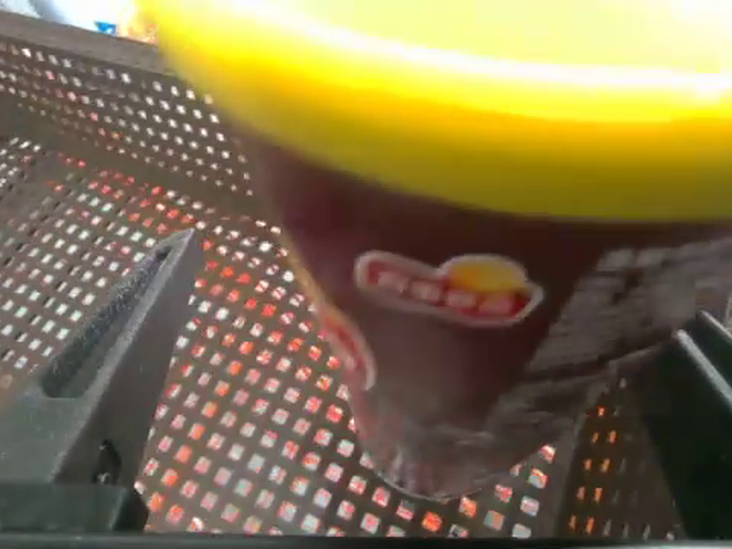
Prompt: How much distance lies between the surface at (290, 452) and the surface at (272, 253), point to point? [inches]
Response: Approximately 4.1in.

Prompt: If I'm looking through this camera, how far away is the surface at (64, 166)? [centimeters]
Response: Looks like 31.3cm.

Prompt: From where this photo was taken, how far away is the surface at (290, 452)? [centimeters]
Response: 21.4cm, roughly.

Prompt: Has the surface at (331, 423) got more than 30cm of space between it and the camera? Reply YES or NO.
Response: NO

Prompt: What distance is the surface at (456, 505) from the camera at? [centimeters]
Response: I'd say 19.8cm.

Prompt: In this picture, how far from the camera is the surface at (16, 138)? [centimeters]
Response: 33.2cm or so.

